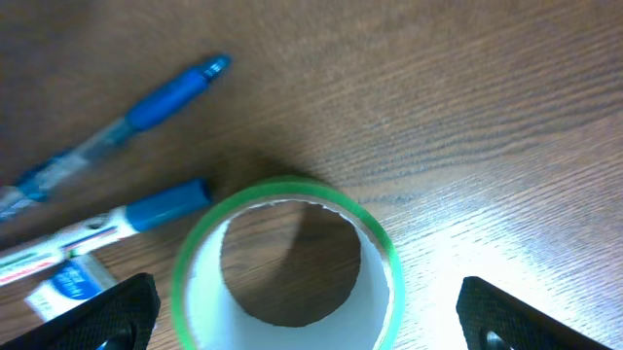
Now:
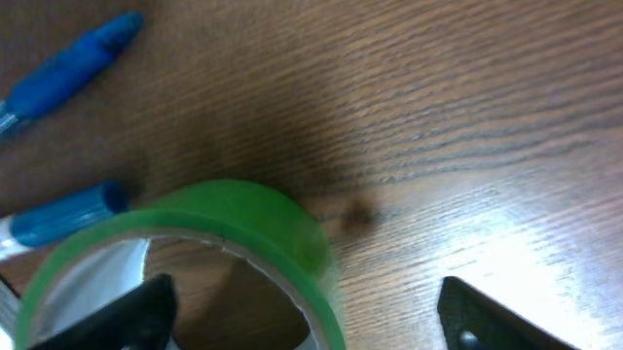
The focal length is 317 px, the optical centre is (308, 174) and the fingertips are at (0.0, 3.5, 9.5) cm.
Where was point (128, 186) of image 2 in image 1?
[211, 182]
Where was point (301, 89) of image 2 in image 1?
[343, 109]
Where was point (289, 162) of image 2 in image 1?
[336, 161]
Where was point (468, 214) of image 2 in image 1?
[461, 196]
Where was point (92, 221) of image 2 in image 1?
[189, 208]
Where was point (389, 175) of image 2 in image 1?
[406, 169]
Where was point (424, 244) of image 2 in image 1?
[433, 219]
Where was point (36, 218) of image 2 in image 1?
[146, 207]
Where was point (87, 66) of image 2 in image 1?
[190, 91]
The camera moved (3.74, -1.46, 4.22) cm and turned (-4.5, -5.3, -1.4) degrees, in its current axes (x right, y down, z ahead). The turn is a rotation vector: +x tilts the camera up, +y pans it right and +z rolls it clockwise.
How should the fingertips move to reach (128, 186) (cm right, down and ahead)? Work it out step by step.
Same point in image 1: (211, 182)
Lens distortion: small
Without the rotation = (211, 182) rotated by (4.5, 5.3, 1.4) degrees = (242, 155)
Shift in x = 242 - 128 = 114 px
Pixels from centre = 242 - 308 = -66 px
Depth = (focal length * move right - pixels from centre * move ahead) / shift = (317 * 3.74 - (-66) * 4.22) / 114 = (1185.58 - (-278.52)) / 114 = 1464.1 / 114 = 12.8 cm
Right of the camera = (x - centre x) * depth / focal length = (128 - 308) * 12.8 / 317 = -7.3 cm
Down from the camera = (y - centre y) * depth / focal length = (186 - 174) * 12.8 / 317 = 0.5 cm
From the fingertips = (right, down, depth) - fingertips = (-7.3, 0.5, 12.8) - (0.0, 3.5, 9.5) = (-7.3, -3.0, 3.3) cm
Would closing now pinch that exact spot? no
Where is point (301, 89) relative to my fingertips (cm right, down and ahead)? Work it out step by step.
Same point in image 1: (343, 109)
Lens distortion: small
Without the rotation = (343, 109) rotated by (4.5, 5.3, 1.4) degrees = (376, 83)
Shift in x = 376 - 301 = 75 px
Pixels from centre = 376 - 308 = 68 px
Depth = (focal length * move right - pixels from centre * move ahead) / shift = (317 * 3.74 - 68 * 4.22) / 75 = (1185.58 - 286.96) / 75 = 898.62 / 75 = 12.0 cm
Right of the camera = (x - centre x) * depth / focal length = (301 - 308) * 12.0 / 317 = -0.3 cm
Down from the camera = (y - centre y) * depth / focal length = (89 - 174) * 12.0 / 317 = -3.2 cm
From the fingertips = (right, down, depth) - fingertips = (-0.3, -3.2, 12.0) - (0.0, 3.5, 9.5) = (-0.3, -6.7, 2.5) cm
Would closing now pinch that exact spot? no
